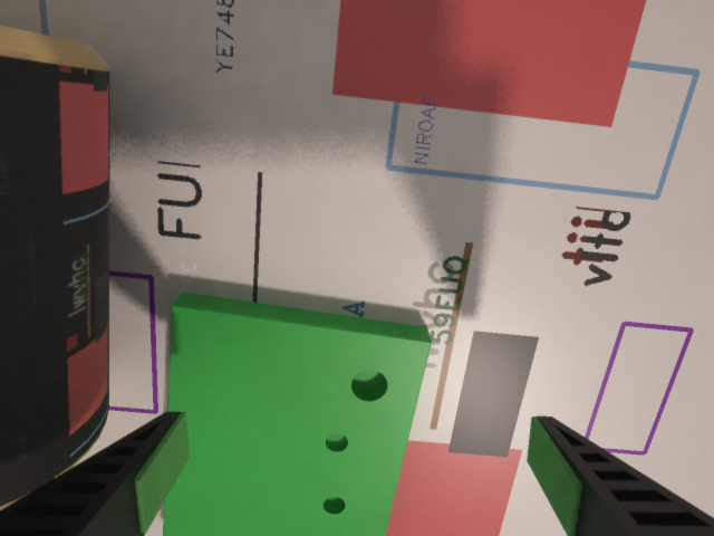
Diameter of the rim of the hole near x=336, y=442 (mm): 8 millimeters
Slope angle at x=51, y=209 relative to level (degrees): 70 degrees
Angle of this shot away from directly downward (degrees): 19 degrees
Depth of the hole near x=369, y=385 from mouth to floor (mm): 6 millimeters
